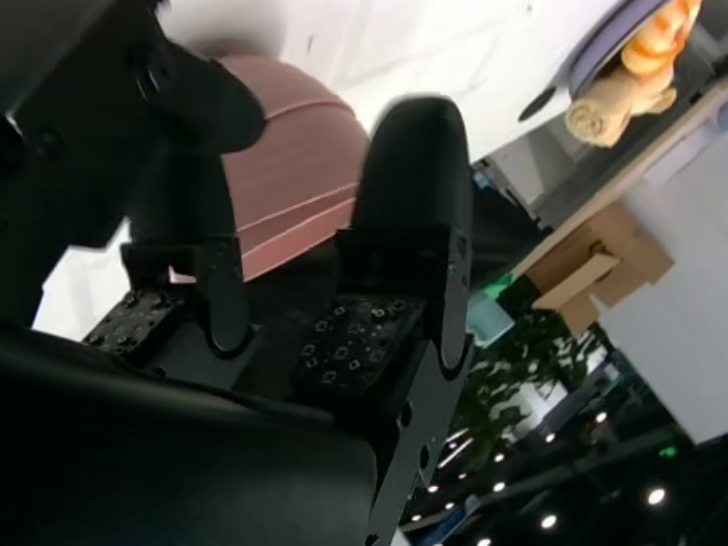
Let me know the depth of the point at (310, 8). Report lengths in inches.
Somewhere near 13.4 in.
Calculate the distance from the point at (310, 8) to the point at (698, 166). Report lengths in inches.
My estimate is 76.4 in.
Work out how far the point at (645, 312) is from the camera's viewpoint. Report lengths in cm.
That's 218.1 cm.
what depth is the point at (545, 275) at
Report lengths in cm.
I'd estimate 224.0 cm.
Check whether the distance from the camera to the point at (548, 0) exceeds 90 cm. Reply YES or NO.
NO
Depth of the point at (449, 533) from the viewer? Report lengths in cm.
451.4 cm or so.
